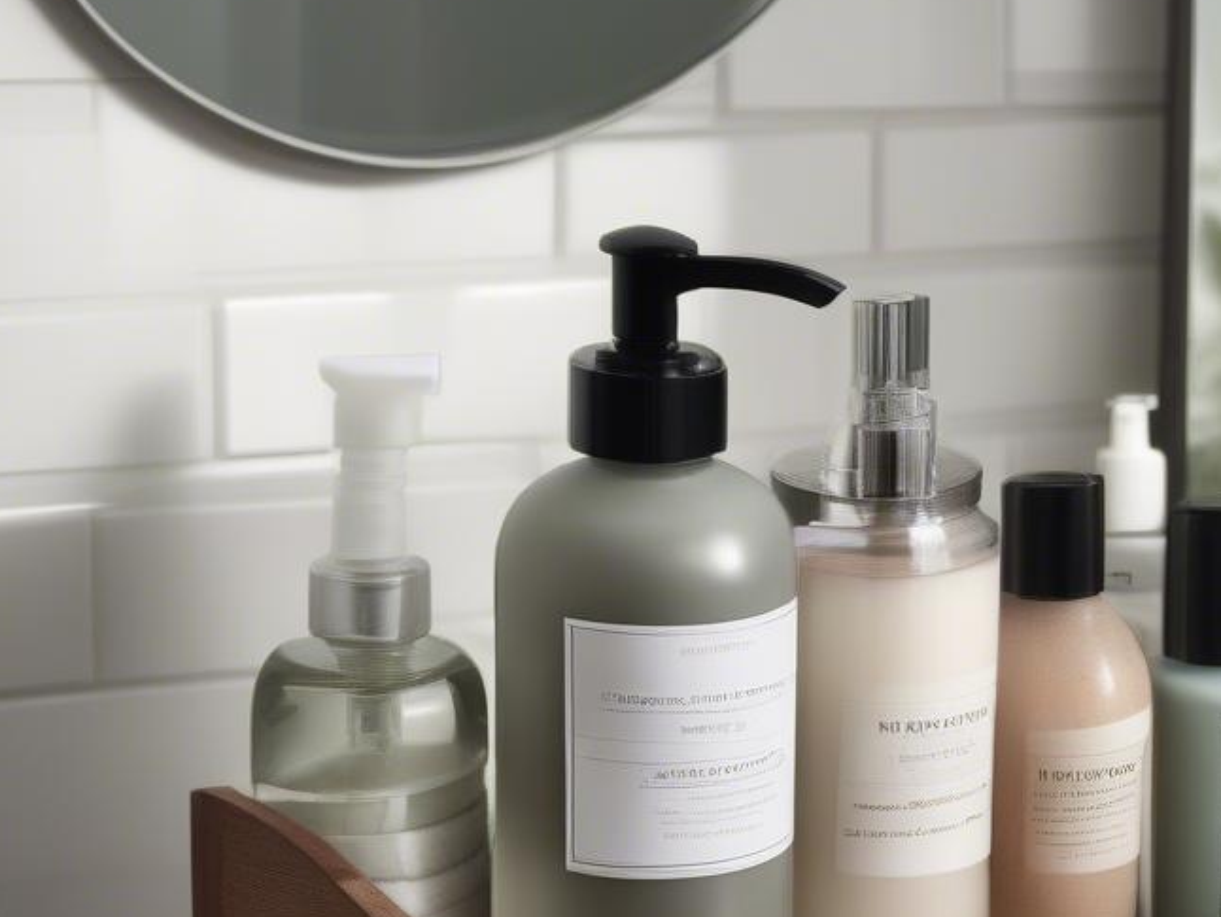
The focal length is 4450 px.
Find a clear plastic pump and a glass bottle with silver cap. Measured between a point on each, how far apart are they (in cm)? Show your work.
Clear plastic pump: pixel (378, 681), depth ≈ 117.1 cm
Glass bottle with silver cap: pixel (891, 674), depth ≈ 114.0 cm
Difference in the image plane ≈ 13.5 cm
Depth difference = 117.1 - 114.0 = 3.1 cm
Straight-line distance = √(difference in the image plane² + depth difference²) = √(13.5² + 3.1²) = 13.9 cm
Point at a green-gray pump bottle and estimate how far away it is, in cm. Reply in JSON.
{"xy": [643, 679], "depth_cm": 109.5}
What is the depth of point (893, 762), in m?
1.144
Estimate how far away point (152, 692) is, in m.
1.258
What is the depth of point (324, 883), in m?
1.119
